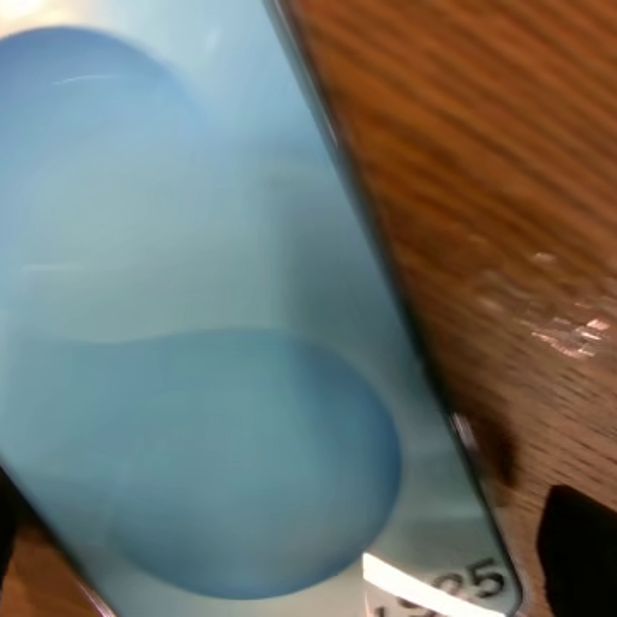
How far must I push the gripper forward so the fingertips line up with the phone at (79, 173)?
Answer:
0.3 in
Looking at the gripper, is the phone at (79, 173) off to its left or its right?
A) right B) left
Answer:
B)
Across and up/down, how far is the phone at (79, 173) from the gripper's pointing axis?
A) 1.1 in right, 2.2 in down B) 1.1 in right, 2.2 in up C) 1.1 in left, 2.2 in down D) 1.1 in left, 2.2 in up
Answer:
D)
